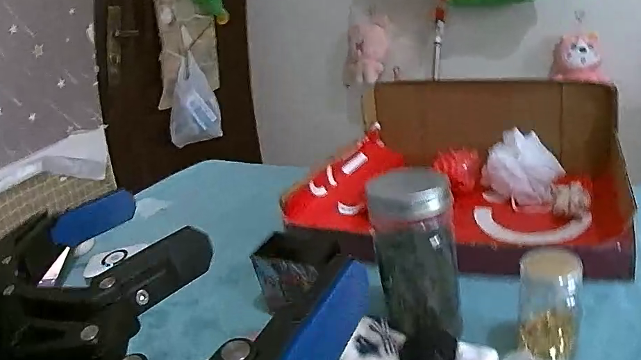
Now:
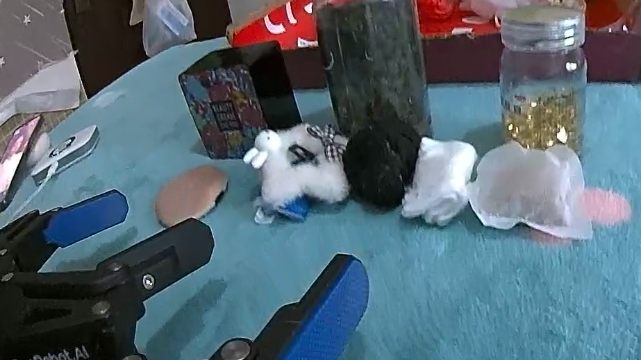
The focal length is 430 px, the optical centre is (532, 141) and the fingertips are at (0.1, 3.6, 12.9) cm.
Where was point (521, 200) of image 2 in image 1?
out of view
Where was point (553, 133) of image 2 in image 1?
[555, 342]
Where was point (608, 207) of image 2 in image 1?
out of view
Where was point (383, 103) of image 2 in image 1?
[429, 311]
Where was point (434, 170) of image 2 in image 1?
out of view
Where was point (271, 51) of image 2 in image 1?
[333, 248]
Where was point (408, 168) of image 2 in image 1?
out of view
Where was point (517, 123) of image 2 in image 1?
[528, 332]
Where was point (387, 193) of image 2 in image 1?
out of view
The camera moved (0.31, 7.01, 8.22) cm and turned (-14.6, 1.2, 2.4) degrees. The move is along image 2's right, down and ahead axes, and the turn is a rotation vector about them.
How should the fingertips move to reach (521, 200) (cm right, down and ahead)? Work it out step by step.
Same point in image 1: out of view, so can't triangulate
Estimated depth ≈ 18.1 cm
Right of the camera = (x − centre x) × depth / focal length = (521 − 532) × 18.1 / 430 = -0.5 cm
Down from the camera = (y − centre y) × depth / focal length = (200 − 141) × 18.1 / 430 = 2.5 cm
From the fingertips = (right, down, depth) − fingertips = (-0.5, 2.5, 18.1) − (0.1, 3.6, 12.9) = (-0.6, -1.1, 5.2) cm
Is that point where the fingertips would close? no
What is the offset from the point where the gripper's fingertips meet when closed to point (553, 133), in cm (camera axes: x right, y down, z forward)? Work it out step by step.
Same point in image 1: (555, 342)
Lens distortion: too large to triangulate
Estimated depth ≈ 21.2 cm
Right of the camera = (x − centre x) × depth / focal length = (553 − 532) × 21.2 / 430 = 1.0 cm
Down from the camera = (y − centre y) × depth / focal length = (133 − 141) × 21.2 / 430 = -0.4 cm
From the fingertips = (right, down, depth) − fingertips = (1.0, -0.4, 21.2) − (0.1, 3.6, 12.9) = (0.9, -4.0, 8.3) cm
Is that point where the fingertips would close? no
